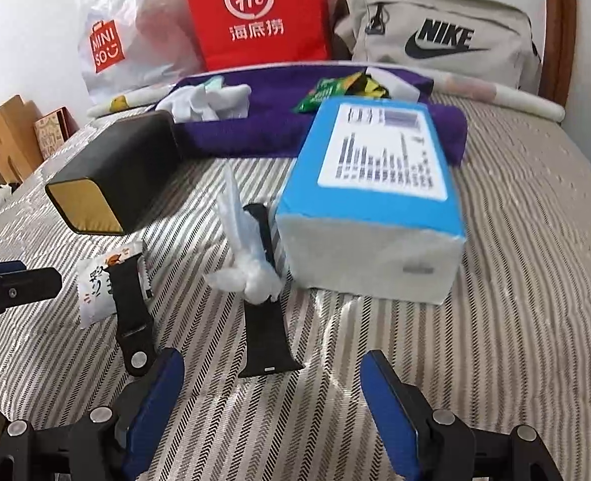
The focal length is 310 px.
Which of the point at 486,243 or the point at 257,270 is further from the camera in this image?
the point at 486,243

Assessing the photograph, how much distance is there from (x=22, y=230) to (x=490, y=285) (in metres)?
0.481

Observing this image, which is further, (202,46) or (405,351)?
(202,46)

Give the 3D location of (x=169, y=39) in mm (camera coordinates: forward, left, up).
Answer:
(455, 222, 383)

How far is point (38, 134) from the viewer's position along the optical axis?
2.351ft

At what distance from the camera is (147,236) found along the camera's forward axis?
0.759ft

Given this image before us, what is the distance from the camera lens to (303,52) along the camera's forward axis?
0.470 m

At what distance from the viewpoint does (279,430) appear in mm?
125

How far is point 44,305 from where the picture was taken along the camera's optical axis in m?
0.191

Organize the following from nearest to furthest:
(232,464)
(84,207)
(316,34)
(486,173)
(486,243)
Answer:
1. (232,464)
2. (486,243)
3. (84,207)
4. (486,173)
5. (316,34)

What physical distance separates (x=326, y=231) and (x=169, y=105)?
0.873 ft

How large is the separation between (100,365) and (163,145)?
20.4 cm

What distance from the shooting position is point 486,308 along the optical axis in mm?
157

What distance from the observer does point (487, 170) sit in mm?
258

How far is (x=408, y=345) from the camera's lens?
14.9cm

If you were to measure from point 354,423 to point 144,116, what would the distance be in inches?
12.13

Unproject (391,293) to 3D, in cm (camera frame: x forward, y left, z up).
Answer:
(16.2, -5.3, -2.8)

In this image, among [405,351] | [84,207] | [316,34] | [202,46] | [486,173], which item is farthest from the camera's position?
[202,46]

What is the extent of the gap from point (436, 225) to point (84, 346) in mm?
218

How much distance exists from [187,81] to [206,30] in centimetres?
13.4

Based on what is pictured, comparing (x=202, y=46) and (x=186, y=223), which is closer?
(x=186, y=223)

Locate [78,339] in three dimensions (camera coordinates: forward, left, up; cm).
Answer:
(16.6, 14.9, -6.5)

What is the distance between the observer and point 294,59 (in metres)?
0.481
